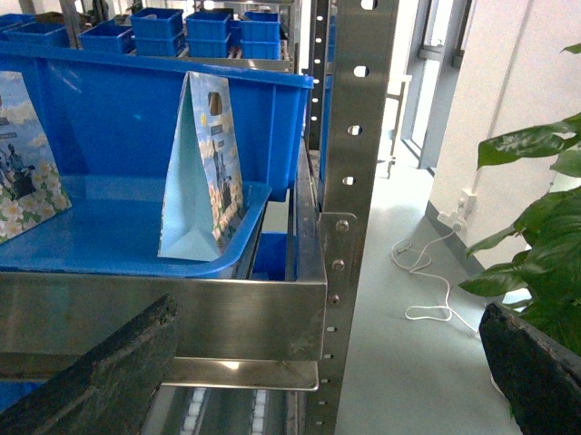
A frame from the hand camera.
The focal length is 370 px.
To center on the flower gift bag at (202, 213), the arm must translate left.
Looking through the camera, the flower gift bag at (202, 213) is about 30.4 cm away.
